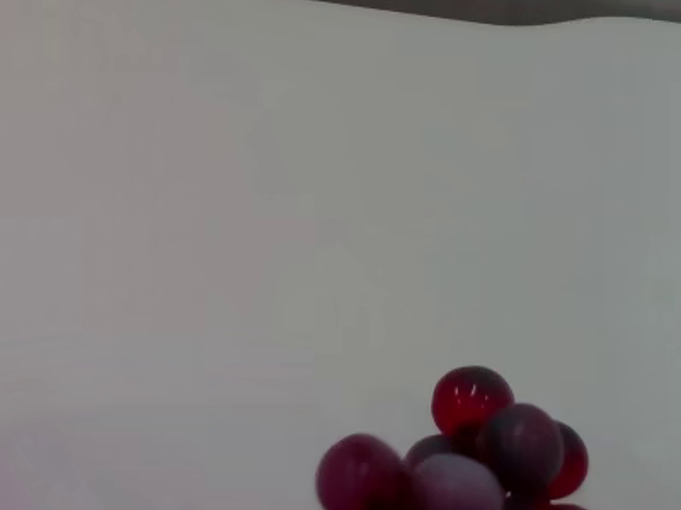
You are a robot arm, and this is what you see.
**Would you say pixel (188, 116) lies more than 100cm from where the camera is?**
No.

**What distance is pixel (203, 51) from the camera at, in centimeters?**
About 46.1cm.

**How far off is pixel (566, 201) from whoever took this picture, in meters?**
0.383m.

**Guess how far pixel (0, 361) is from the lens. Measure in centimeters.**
31.3cm from the camera.

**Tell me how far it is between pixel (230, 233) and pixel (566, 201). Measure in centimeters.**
approx 12.4cm

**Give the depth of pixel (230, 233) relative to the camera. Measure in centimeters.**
Somewhere near 36.4cm.

